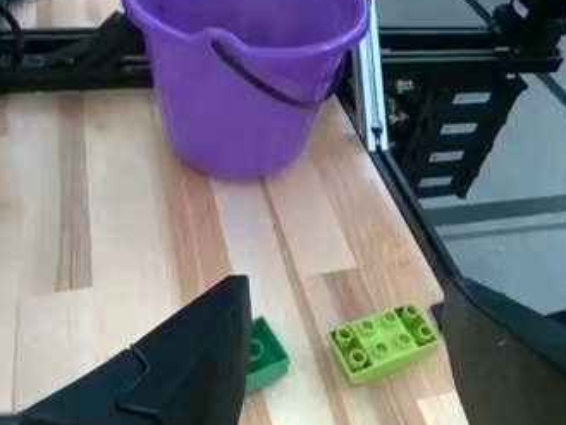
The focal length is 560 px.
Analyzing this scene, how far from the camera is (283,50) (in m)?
0.332

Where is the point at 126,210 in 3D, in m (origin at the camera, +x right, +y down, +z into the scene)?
(-0.113, -0.001, 0.408)

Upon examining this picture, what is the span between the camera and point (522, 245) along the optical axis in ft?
5.277

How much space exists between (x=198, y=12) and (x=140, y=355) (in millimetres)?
415

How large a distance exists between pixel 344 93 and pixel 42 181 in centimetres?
29.0

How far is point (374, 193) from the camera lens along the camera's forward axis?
454 mm

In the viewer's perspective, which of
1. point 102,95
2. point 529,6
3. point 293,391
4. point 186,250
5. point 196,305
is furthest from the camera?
point 529,6

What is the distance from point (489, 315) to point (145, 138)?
1.366 feet

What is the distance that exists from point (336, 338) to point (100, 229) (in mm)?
181

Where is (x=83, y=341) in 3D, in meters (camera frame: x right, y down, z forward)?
(-0.118, 0.076, 0.333)

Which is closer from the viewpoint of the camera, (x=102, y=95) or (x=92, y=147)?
(x=92, y=147)

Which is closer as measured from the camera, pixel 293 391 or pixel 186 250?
pixel 293 391

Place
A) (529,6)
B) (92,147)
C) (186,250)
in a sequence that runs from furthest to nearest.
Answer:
(529,6) → (92,147) → (186,250)

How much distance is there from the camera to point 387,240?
42.0 centimetres

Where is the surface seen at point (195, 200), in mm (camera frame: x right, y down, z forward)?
(-66, -9, 425)

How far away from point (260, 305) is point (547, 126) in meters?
2.032

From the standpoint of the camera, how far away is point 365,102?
493 mm

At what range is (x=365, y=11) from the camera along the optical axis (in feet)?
1.241

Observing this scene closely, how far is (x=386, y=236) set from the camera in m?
0.421

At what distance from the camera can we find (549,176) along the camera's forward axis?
6.103 ft

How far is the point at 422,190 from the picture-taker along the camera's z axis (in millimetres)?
707

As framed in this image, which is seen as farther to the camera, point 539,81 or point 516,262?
point 539,81

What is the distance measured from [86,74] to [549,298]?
4.533ft
